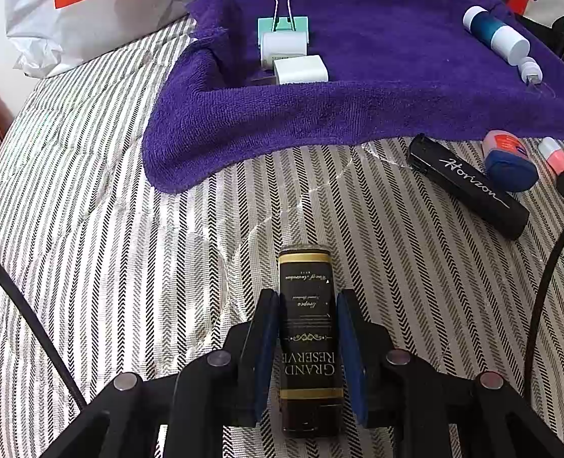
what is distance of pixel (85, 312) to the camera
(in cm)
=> The camera is 12.7 centimetres from pixel (85, 312).
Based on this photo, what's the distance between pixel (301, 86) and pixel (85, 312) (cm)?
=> It comes to 15.5 centimetres.
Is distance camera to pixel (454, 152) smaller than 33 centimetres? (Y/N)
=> Y
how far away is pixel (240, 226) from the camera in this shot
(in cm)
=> The depth is 14.7 centimetres.
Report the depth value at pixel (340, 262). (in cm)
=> I'd estimate 13.5 centimetres.
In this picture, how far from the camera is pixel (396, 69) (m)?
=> It's roughly 0.199 metres from the lens.
